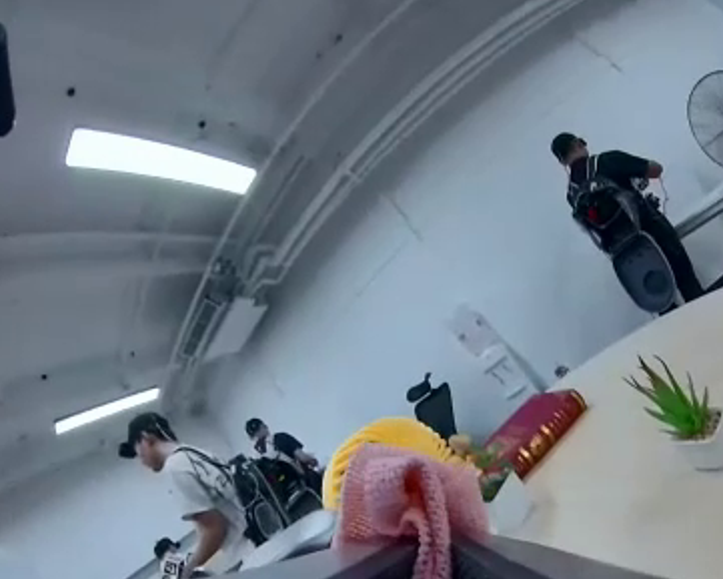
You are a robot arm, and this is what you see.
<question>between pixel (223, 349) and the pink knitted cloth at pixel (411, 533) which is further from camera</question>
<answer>The more distant is pixel (223, 349).</answer>
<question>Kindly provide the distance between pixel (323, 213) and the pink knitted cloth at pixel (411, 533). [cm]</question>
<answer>Estimated: 327.1 cm.</answer>
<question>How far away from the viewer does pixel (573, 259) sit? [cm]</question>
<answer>Roughly 227.0 cm.</answer>
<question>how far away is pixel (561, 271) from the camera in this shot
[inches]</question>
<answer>Roughly 91.2 in.</answer>
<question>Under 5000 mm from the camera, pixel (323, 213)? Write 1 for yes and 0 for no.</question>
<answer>1</answer>
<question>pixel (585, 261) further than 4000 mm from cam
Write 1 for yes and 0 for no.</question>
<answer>0</answer>
